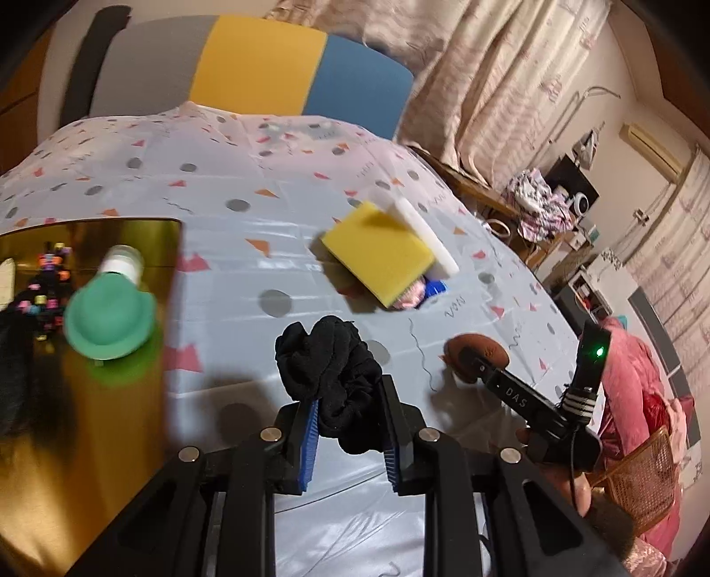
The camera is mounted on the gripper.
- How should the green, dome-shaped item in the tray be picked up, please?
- Please grip it gently by its sides and lift it slowly, in case it is fragile or has something inside.
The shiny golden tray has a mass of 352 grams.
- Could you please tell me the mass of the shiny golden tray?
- The shiny golden tray has a mass of 352 grams.
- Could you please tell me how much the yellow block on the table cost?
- I'm sorry, but the photo doesn't show what the yellow block cost.
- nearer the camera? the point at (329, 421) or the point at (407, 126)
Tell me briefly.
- The point at (329, 421), I think.
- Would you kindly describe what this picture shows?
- A dark two-jawed gripper is near a bunched black fabric item over a table with a patterned cover, with a shiny golden tray and other small items around it, a second gripper at the right, and a chair and curtains in the background.
